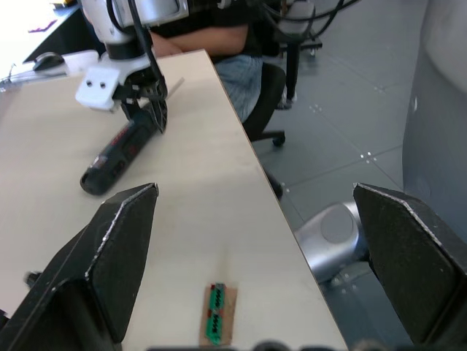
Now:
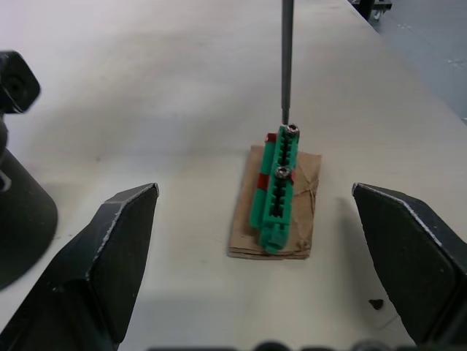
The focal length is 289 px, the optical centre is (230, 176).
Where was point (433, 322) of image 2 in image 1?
on the gripper
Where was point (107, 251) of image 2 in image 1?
on the gripper
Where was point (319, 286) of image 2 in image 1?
out of view
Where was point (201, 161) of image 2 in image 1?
[181, 300]
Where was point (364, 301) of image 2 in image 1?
out of view
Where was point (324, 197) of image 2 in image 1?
[238, 312]
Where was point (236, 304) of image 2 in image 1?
out of view
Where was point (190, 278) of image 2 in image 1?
out of view
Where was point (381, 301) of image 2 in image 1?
out of view
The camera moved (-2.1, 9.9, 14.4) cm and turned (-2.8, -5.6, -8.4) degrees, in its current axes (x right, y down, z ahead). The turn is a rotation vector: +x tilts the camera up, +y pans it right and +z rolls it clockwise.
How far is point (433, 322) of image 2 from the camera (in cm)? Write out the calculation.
In image 1: it moves with the camera, so can't triangulate
Depth by eye ≈ 6.3 cm
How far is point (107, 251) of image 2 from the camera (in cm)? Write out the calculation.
In image 1: it moves with the camera, so can't triangulate
Depth by eye ≈ 6.2 cm
